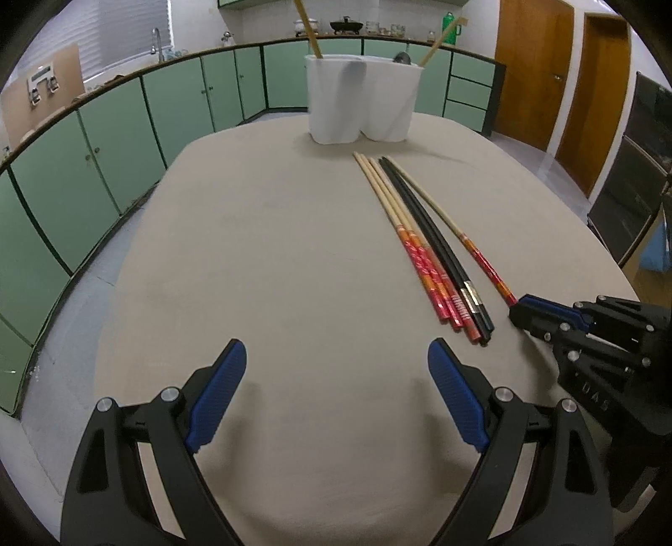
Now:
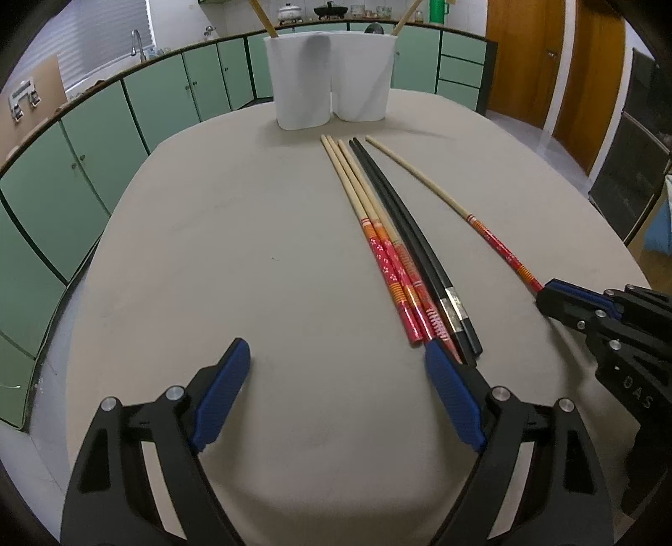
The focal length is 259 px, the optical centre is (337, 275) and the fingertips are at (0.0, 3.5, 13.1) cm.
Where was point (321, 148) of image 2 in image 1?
[354, 163]
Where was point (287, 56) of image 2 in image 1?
[328, 78]
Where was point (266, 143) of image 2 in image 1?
[301, 155]
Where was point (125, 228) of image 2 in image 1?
[163, 225]
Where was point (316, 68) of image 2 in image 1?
[352, 91]
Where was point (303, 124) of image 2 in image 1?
[335, 140]
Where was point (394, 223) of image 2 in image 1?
[422, 231]
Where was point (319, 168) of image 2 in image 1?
[353, 182]
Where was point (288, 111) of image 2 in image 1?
[324, 128]
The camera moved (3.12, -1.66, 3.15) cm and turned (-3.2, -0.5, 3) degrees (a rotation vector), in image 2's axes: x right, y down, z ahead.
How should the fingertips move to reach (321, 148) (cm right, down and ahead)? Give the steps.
Match in image 1: (354, 163)
Lens distortion: too large to triangulate
Estimated depth ≈ 23.9 cm
Right of the camera ≈ -1.7 cm
Down from the camera ≈ -12.9 cm
From the fingertips = (right, down, depth) - fingertips = (-1.7, -12.9, 23.9) - (0.0, 3.5, 13.1) = (-1.7, -16.4, 10.8) cm
Between the fingers? no
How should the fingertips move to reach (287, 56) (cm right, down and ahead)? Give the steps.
Match in image 1: (328, 78)
Lens distortion: too large to triangulate
Estimated depth ≈ 18.9 cm
Right of the camera ≈ -5.0 cm
Down from the camera ≈ -22.3 cm
From the fingertips = (right, down, depth) - fingertips = (-5.0, -22.3, 18.9) - (0.0, 3.5, 13.1) = (-5.0, -25.8, 5.8) cm
Between the fingers? no
